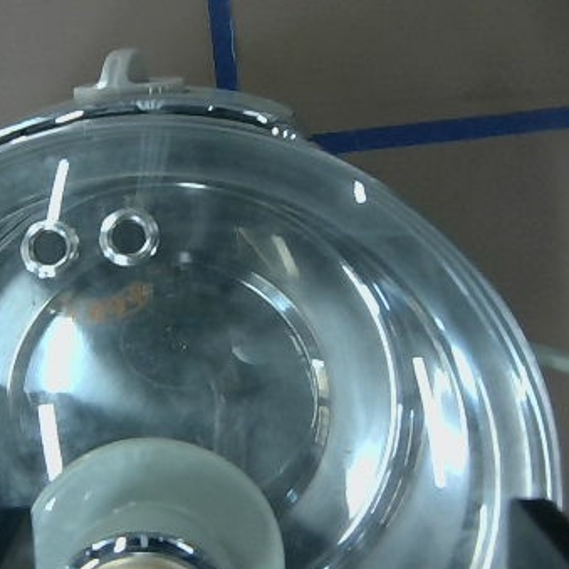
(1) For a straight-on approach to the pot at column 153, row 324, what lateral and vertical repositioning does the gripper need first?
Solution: Correction is 3.1 cm to the left and 1.5 cm up.
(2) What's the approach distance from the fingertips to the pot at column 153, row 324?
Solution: Approximately 11.5 cm.
